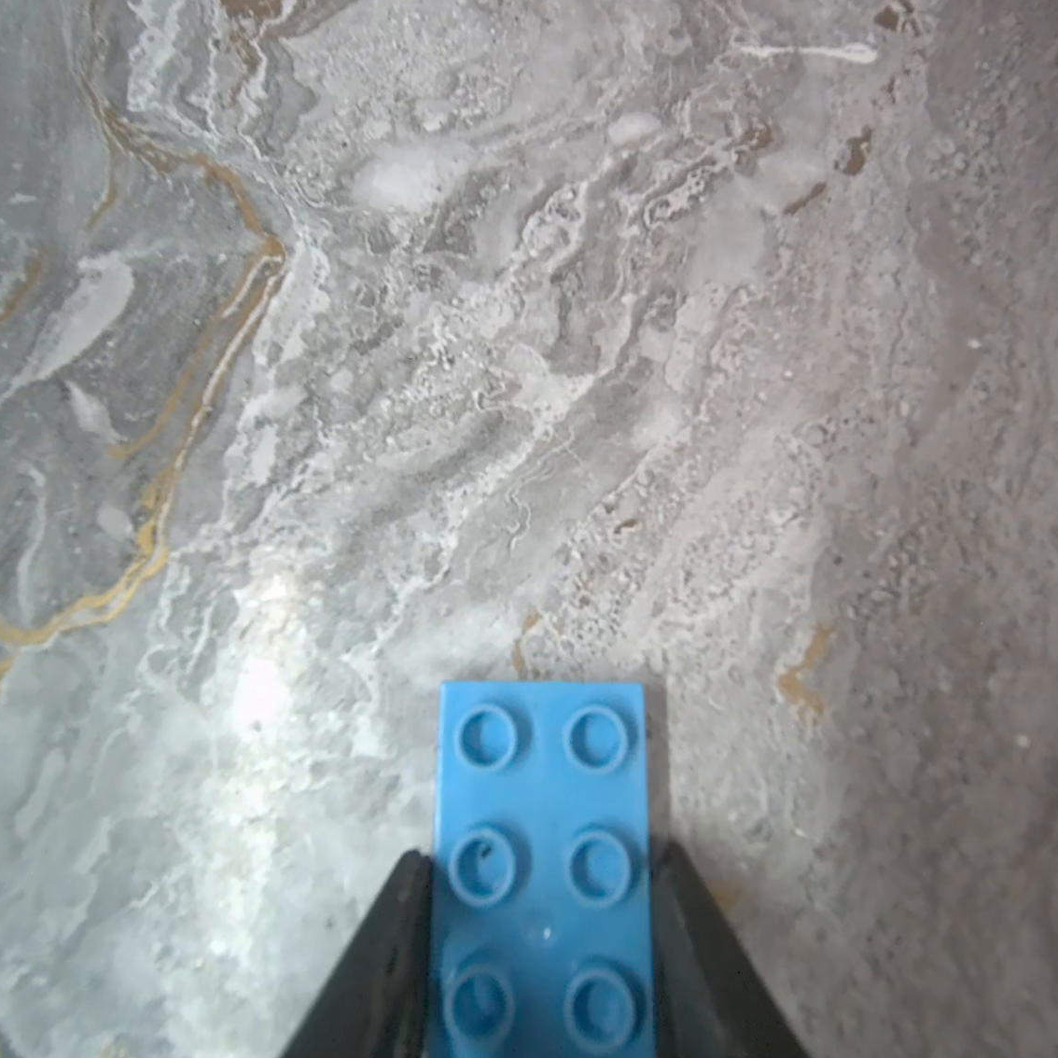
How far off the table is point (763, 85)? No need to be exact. 0 inches.
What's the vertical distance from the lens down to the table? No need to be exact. 4 inches.
